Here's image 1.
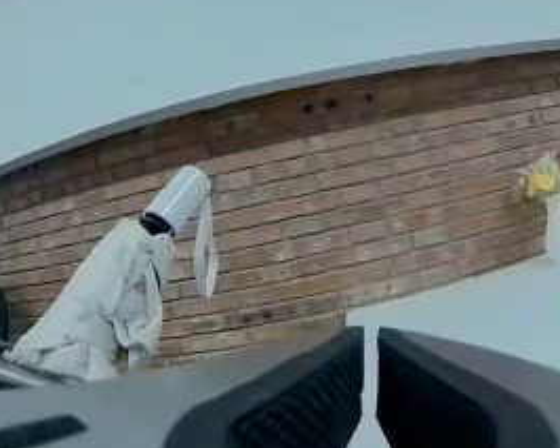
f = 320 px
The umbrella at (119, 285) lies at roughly 22.2 centimeters from the camera.
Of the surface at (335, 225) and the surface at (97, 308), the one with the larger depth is the surface at (335, 225).
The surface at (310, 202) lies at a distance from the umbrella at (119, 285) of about 76.7 centimeters.
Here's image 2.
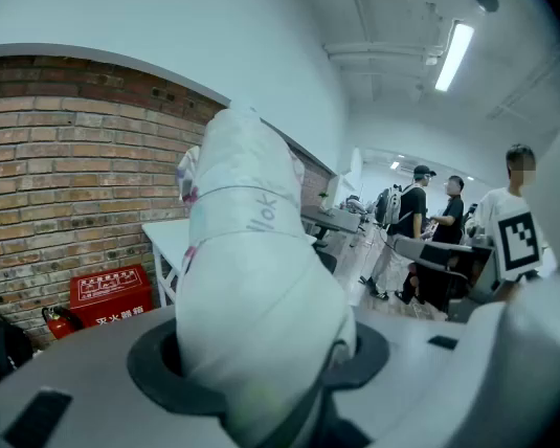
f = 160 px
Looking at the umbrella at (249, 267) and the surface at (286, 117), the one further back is the surface at (286, 117).
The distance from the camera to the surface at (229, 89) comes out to 62.6 centimeters.
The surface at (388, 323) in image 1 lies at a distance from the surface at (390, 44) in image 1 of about 74.9 centimeters.
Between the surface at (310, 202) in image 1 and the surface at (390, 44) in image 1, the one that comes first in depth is the surface at (390, 44) in image 1.
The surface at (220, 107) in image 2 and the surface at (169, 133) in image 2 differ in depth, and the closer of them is the surface at (169, 133) in image 2.
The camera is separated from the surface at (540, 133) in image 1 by 78.8 centimeters.
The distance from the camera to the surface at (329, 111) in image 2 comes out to 183.4 centimeters.
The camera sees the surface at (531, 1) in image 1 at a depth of 63.5 centimeters.
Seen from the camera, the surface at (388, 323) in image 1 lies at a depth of 77.0 centimeters.
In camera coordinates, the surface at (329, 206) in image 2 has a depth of 325.3 centimeters.
